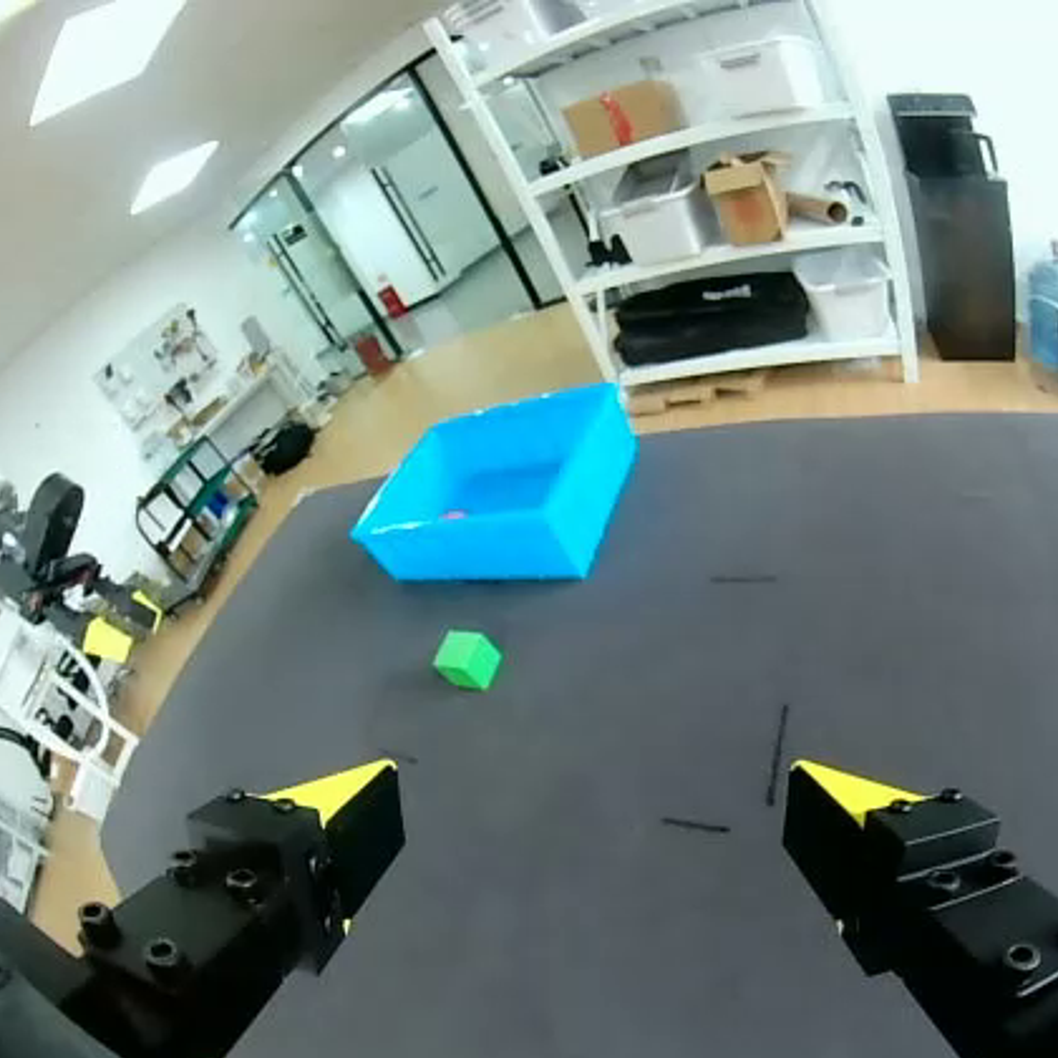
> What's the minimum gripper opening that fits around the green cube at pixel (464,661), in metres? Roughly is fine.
0.05 m
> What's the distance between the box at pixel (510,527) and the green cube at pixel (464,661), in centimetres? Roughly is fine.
10 cm
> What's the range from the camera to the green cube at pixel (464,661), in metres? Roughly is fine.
0.35 m
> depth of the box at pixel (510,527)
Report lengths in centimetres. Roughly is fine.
37 cm
